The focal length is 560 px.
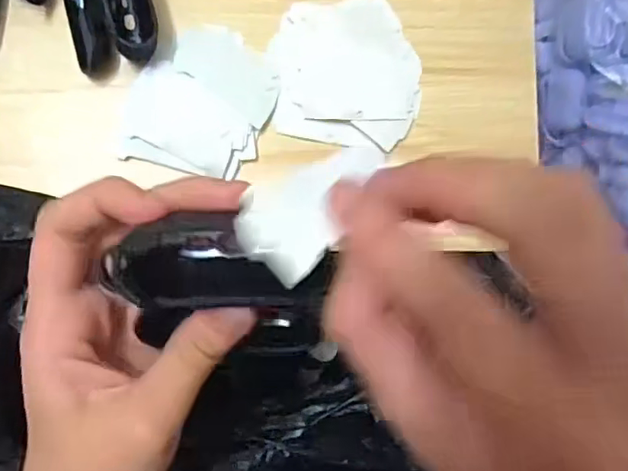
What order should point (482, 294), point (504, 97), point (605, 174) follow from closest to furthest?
point (482, 294) < point (504, 97) < point (605, 174)

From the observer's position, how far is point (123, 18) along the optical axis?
358mm

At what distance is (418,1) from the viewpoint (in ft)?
1.26

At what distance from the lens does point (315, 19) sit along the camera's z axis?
37.3 centimetres

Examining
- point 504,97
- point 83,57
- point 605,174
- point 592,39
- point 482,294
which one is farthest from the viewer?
point 605,174

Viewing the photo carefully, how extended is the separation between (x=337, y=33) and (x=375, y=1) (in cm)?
3.6

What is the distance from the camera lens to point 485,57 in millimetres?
386

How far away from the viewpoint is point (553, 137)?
661mm

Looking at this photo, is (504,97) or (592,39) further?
(592,39)

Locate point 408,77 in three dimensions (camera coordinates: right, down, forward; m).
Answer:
(0.061, -0.104, 0.374)

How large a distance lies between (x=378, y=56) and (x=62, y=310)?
270mm

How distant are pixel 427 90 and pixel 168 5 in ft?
0.59

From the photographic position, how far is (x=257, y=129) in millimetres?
361

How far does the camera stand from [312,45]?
14.58 inches

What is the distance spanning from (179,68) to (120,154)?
0.07 m

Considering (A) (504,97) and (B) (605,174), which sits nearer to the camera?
(A) (504,97)

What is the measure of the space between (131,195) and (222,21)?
230 mm

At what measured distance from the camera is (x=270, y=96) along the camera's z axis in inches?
14.29

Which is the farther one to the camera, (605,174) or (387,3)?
(605,174)

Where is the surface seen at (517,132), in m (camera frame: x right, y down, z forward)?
(0.134, -0.068, 0.380)

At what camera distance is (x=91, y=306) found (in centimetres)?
18.5

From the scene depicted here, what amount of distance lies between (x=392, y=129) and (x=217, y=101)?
115 millimetres

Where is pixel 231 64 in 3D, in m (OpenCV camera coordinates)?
(-0.053, -0.110, 0.361)
